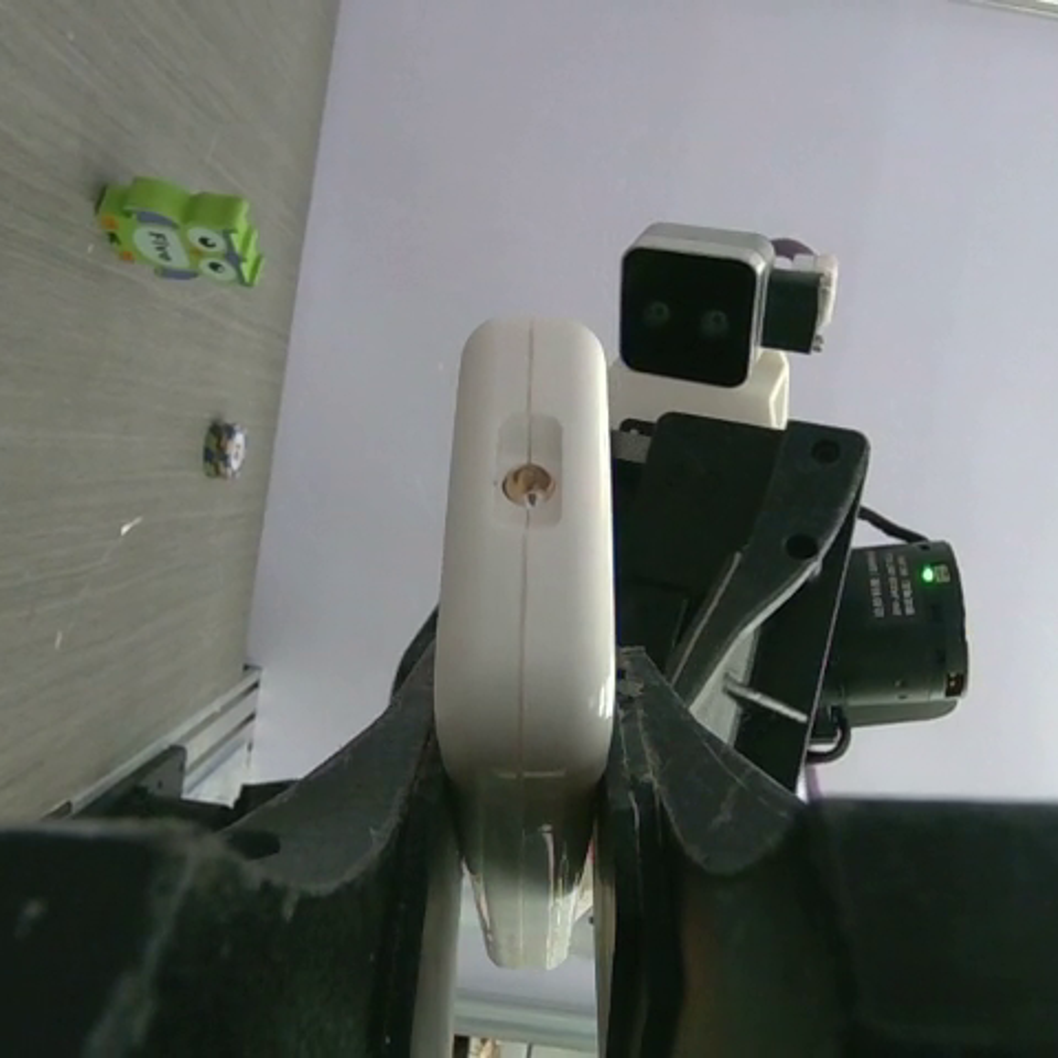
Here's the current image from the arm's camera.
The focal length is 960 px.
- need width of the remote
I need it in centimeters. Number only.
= 1.7
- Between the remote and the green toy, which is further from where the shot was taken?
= green toy
